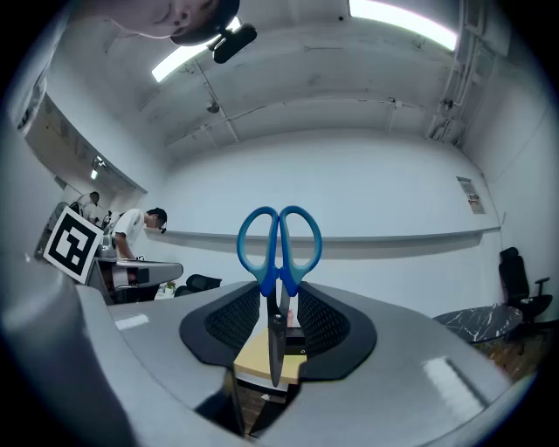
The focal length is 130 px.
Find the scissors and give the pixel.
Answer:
(279, 249)

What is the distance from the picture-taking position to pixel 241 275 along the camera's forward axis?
1161 mm

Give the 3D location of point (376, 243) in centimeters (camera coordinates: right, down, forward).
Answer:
(86.4, 20.6, 102.3)

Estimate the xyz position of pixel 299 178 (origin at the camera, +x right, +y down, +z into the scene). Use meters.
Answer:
(0.189, -0.426, 1.300)

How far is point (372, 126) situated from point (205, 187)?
2491 millimetres

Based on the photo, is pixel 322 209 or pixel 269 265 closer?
pixel 269 265

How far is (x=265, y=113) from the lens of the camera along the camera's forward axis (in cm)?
148.9

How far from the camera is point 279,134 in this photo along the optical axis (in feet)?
5.78

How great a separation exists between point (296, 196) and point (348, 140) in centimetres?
108.2

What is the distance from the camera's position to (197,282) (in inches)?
38.60

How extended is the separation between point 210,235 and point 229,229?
10.76 inches

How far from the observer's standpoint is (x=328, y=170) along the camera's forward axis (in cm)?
126.7

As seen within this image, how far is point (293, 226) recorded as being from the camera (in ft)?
3.56

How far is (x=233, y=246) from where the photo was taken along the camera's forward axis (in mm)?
1309

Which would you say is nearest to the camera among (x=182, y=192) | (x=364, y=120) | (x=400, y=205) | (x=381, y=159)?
(x=400, y=205)

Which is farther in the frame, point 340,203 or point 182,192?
point 182,192

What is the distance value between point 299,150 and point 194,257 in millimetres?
1801

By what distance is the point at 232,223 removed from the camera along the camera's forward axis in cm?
123.5
